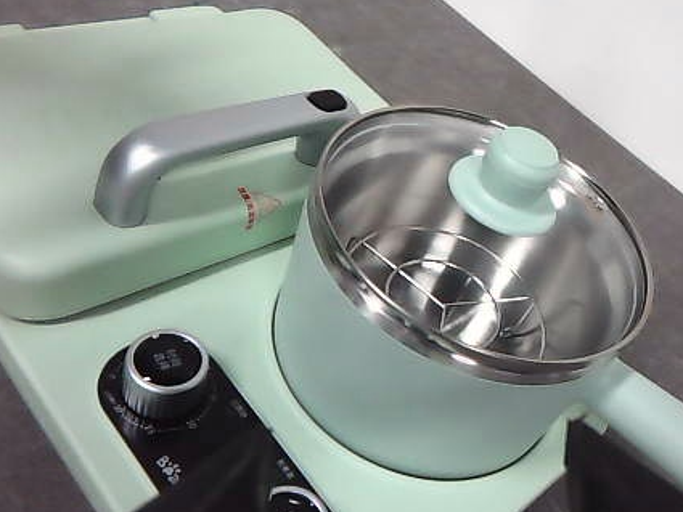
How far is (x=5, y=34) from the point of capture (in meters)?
0.404

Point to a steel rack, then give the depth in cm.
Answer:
(458, 292), 36.9 cm

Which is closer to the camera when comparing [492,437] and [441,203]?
[492,437]

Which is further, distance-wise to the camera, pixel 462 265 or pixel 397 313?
pixel 462 265

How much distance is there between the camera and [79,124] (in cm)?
36.7

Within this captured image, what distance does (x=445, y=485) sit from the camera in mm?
318

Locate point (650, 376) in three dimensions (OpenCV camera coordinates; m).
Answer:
(0.210, 0.082, 0.475)

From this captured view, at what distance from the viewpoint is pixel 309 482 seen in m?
0.304

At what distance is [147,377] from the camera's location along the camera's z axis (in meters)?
0.298

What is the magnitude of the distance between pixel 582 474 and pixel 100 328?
0.874 feet

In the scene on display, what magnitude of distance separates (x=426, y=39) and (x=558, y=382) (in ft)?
1.696

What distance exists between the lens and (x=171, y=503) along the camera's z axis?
0.312 ft

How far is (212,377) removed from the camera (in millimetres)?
320

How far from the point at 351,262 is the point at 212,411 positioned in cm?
9.5

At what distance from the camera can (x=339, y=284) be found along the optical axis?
10.98 inches

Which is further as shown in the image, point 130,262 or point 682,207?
point 682,207

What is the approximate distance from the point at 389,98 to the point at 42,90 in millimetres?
314

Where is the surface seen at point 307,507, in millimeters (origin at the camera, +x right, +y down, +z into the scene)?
(-13, 97, 278)
